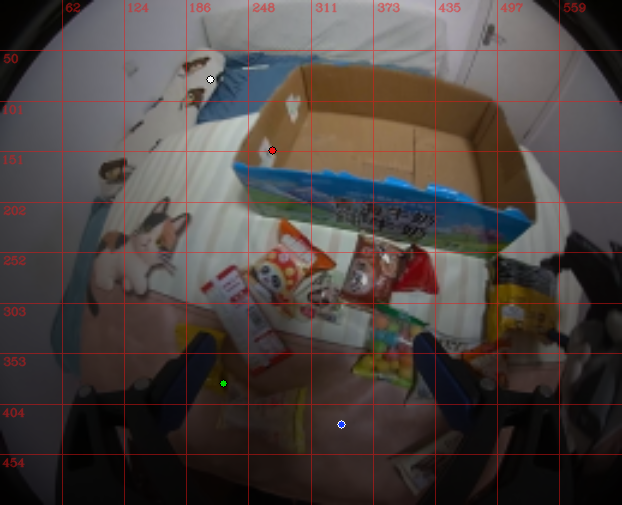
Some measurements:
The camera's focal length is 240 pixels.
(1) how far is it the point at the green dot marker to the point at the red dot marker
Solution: 0.315 m
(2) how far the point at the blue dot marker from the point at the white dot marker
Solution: 1.521 m
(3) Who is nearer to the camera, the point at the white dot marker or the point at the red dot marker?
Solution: the point at the red dot marker
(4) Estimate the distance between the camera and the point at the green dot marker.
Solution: 0.261 m
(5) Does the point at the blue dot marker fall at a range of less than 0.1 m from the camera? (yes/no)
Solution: no
